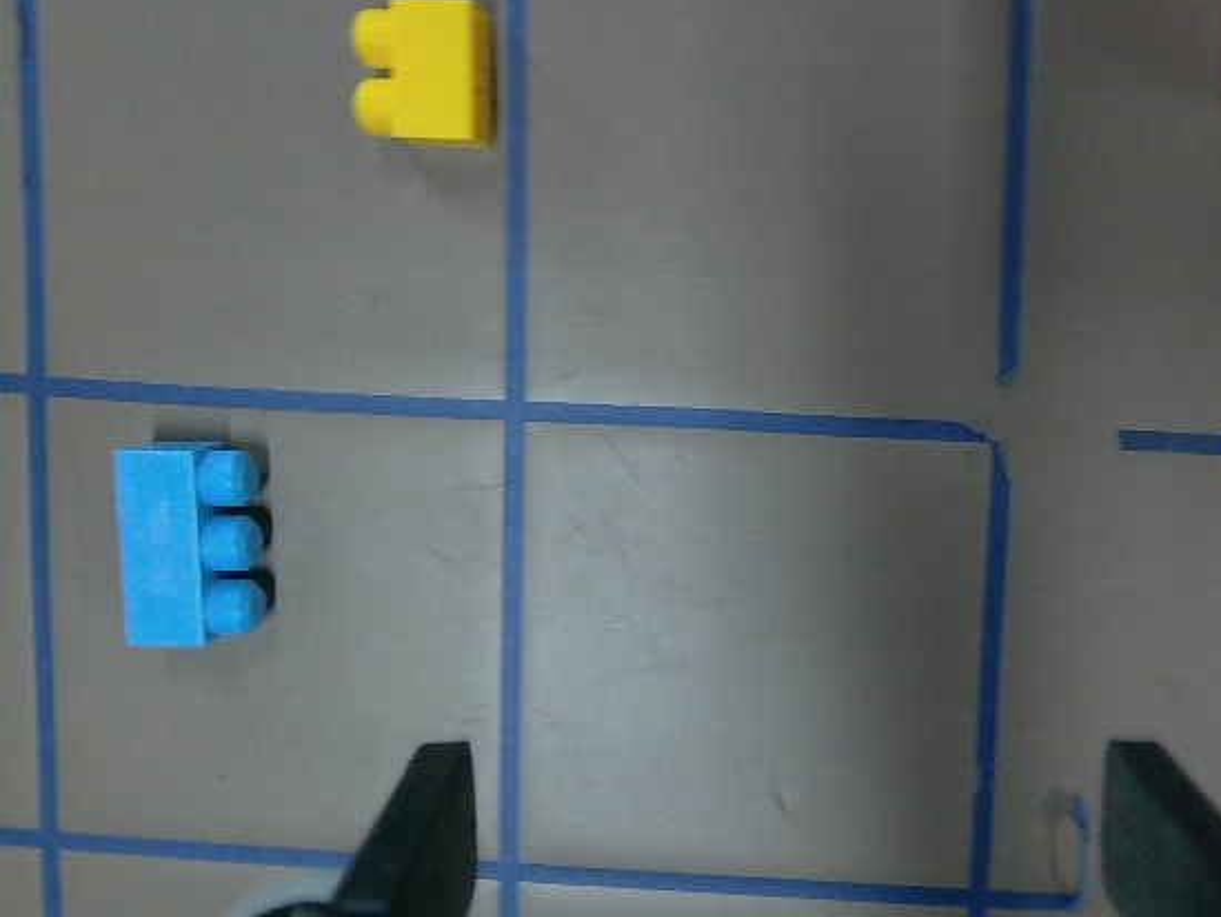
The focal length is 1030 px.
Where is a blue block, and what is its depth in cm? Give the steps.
Position in the image: (174, 489)
Edges: (184, 443), (198, 645)
Apparent size = sqrt((198 - 184)^2 + (645 - 443)^2) = 202 px
True size: about 9.8 cm
Distance = focal length * true size / apparent size = 1030 * 9.8 / 202 = 50.0 cm
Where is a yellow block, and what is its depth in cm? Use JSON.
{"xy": [431, 45], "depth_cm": 46.6}
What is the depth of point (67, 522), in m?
0.52
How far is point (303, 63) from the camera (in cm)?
49.9
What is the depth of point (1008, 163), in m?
0.49
